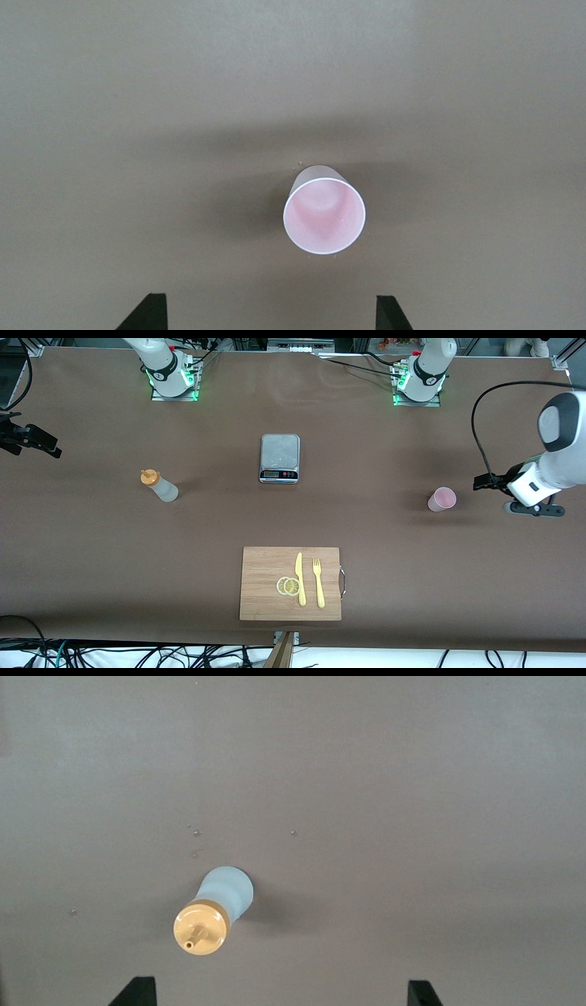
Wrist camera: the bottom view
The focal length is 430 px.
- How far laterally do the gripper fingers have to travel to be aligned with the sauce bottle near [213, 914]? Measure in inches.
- 3.4 in to the left.
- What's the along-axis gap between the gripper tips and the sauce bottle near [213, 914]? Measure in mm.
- 256 mm.
